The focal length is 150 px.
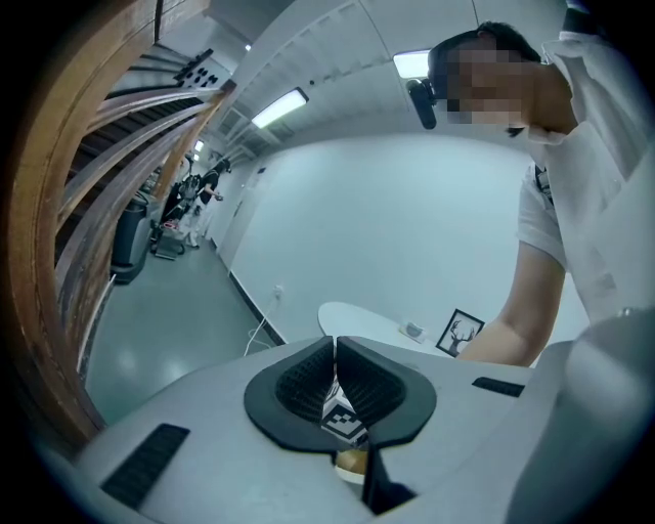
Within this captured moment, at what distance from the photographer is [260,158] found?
2.711 meters

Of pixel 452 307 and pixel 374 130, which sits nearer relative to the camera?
pixel 452 307

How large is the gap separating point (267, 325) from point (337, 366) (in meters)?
1.484

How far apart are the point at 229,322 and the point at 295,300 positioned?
0.659m

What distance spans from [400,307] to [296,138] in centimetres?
274.0

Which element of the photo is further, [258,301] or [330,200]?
[258,301]

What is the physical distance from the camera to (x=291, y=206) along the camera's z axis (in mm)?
1592

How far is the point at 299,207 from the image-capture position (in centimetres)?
150.6

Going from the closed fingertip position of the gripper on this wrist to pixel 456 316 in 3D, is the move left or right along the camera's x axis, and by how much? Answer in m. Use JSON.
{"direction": "right", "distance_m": 0.557}

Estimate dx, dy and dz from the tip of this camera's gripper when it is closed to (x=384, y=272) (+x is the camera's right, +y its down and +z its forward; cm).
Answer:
(30.9, 1.8, 80.6)

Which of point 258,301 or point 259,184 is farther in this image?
point 259,184

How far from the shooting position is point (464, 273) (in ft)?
2.209

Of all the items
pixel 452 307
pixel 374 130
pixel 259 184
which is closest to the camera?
pixel 452 307

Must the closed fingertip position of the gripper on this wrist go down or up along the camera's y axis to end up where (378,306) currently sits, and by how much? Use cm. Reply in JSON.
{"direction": "down", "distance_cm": 22.0}

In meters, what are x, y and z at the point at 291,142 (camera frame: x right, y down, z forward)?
(-0.667, -1.927, 2.117)

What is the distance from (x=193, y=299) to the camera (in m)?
1.169

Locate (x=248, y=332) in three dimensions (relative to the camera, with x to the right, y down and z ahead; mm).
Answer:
(-749, 636, 1213)

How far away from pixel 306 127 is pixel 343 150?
124.6 centimetres

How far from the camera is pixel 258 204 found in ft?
6.787

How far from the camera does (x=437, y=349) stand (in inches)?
22.26

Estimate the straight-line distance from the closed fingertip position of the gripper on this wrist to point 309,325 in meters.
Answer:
1.104

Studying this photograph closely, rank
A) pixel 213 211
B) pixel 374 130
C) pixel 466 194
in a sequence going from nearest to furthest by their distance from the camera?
pixel 466 194
pixel 374 130
pixel 213 211

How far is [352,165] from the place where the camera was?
126.9 cm

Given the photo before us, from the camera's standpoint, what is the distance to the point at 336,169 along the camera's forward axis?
1369 mm

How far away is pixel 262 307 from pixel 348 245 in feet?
3.517

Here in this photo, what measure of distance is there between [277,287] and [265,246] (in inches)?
22.86

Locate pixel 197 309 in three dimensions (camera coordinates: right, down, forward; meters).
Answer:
(-1.198, 0.432, 1.083)
